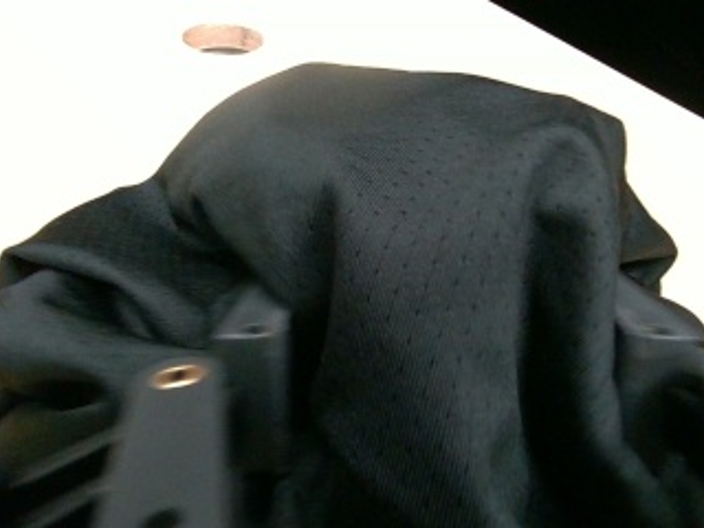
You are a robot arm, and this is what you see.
The depth of the spot at (441, 432) is 7 cm.
From the look of it, the spot at (432, 322) is 7 cm from the camera.
The distance between the lens and the spot at (416, 381) is 7 cm.
The spot at (386, 313) lies at roughly 7 cm from the camera.
In camera coordinates, the spot at (249, 359) has a depth of 7 cm.
Going straight from the spot at (416, 381) to the spot at (386, 313) covers 1 cm.
The spot at (401, 335) lies at roughly 7 cm from the camera.
